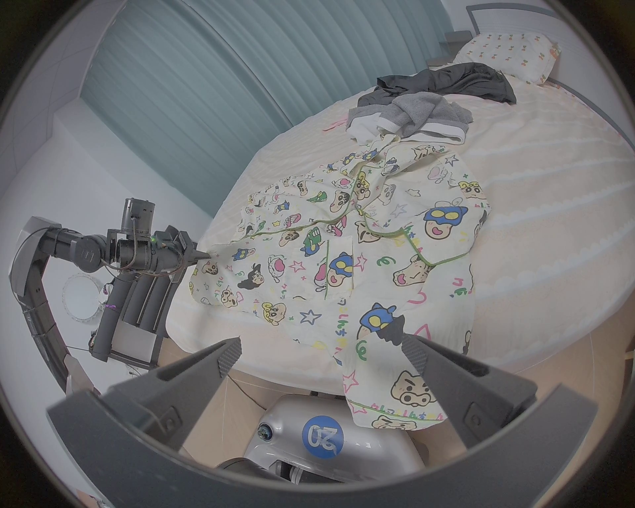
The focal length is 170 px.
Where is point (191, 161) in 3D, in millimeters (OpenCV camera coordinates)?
(-1456, -1076, 1549)

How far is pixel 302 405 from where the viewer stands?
33.4 cm

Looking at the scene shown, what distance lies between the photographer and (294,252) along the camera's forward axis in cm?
30.3

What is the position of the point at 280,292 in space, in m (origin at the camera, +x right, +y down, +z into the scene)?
(-0.059, 0.062, 0.269)

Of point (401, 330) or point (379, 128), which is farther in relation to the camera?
point (379, 128)

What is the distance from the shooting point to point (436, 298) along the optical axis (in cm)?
14.0

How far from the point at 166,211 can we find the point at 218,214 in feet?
5.294

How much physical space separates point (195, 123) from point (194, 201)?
3.779ft

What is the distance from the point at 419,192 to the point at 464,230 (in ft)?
0.338

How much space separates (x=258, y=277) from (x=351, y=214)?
209 mm

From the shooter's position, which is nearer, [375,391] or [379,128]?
[375,391]

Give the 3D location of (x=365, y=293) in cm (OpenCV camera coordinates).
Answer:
(5.5, 4.5, 18.9)

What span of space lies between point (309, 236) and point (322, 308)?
5.32 inches

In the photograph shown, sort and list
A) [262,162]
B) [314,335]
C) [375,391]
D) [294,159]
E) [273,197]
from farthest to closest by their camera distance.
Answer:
[262,162] → [294,159] → [273,197] → [314,335] → [375,391]

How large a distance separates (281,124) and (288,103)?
213 mm

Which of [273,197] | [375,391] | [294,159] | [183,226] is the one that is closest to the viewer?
[375,391]

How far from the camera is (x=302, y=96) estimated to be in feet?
3.568

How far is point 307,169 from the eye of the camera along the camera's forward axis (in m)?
0.495

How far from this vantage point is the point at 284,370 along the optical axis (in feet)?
0.694

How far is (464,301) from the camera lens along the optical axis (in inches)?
4.98

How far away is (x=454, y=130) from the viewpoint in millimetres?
230

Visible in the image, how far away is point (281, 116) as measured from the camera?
1.238 meters

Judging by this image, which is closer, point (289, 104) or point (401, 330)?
point (401, 330)
